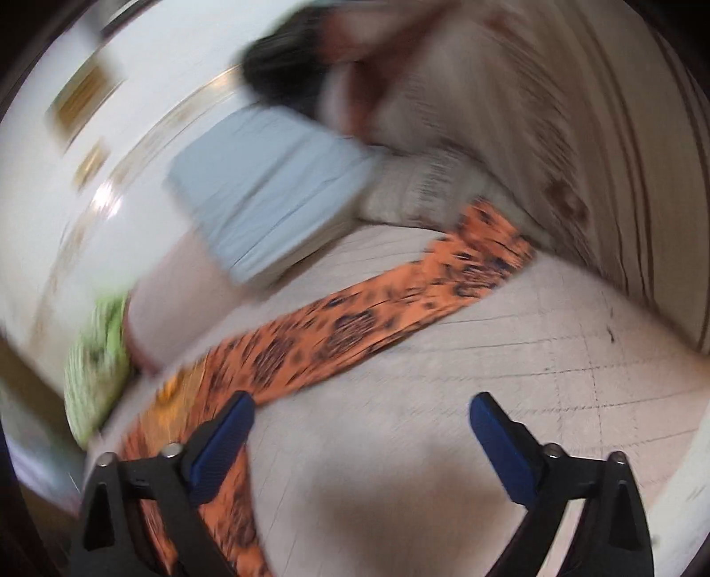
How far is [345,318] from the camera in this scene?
34.3 cm

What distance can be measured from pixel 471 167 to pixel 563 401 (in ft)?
1.092

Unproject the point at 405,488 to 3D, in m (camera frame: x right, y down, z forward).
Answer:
(0.036, 0.138, 0.179)

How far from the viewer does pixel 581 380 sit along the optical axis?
0.158 meters

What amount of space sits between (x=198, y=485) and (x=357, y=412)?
0.663 ft

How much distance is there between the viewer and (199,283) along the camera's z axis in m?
0.583

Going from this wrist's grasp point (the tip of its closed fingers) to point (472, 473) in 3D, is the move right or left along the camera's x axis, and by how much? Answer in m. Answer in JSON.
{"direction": "right", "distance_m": 0.082}

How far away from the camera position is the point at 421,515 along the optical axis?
0.516 ft

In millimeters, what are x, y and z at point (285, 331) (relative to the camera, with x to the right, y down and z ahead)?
(-108, 29, 387)

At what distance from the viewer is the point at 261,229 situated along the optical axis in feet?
1.544

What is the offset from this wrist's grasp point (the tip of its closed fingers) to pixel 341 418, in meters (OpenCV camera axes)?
(-0.020, 0.068, 0.123)

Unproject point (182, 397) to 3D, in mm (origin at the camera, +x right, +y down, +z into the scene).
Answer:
(-335, 161, 420)

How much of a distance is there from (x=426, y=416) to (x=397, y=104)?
0.533 meters

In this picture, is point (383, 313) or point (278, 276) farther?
point (278, 276)

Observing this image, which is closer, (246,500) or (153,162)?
(246,500)

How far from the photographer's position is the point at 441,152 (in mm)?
382

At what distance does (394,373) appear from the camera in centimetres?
26.2

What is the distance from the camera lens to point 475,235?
0.315 metres

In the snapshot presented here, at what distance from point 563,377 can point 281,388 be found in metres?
0.294

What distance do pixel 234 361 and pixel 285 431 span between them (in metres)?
0.186

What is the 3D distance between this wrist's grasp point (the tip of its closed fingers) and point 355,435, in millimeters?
129

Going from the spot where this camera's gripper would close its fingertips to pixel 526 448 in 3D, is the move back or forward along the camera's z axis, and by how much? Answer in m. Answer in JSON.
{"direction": "back", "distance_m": 0.063}

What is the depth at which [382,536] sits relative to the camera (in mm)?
155

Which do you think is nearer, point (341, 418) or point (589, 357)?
point (589, 357)

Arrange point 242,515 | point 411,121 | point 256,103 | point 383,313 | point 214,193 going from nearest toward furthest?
point 242,515 < point 383,313 < point 411,121 < point 214,193 < point 256,103

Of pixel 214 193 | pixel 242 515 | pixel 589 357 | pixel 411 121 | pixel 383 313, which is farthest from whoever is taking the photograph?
pixel 214 193

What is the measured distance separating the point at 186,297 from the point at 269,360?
0.398 meters
